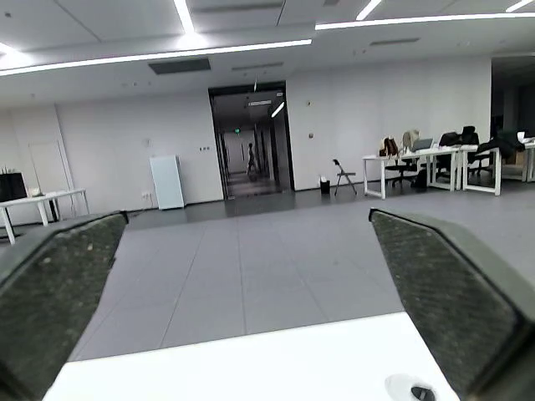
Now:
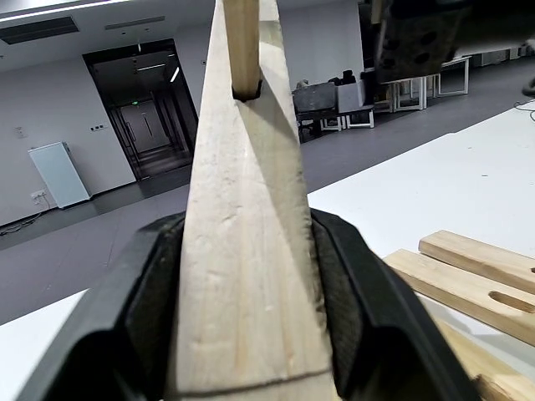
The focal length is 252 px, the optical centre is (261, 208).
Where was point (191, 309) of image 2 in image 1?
out of view
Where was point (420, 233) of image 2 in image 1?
out of view
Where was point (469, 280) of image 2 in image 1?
out of view
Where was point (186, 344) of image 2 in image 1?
out of view
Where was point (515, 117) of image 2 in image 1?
out of view
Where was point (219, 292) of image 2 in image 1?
out of view
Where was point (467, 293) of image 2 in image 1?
out of view
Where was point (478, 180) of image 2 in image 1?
out of view
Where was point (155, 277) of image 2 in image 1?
on the gripper
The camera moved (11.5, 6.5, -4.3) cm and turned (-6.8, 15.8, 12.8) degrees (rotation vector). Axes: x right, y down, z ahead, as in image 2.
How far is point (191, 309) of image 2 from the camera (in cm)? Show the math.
Same point in image 1: out of view, so can't triangulate
Depth ≈ 6.9 cm
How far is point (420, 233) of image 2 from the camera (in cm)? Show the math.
Same point in image 1: out of view, so can't triangulate
Depth ≈ 35.2 cm
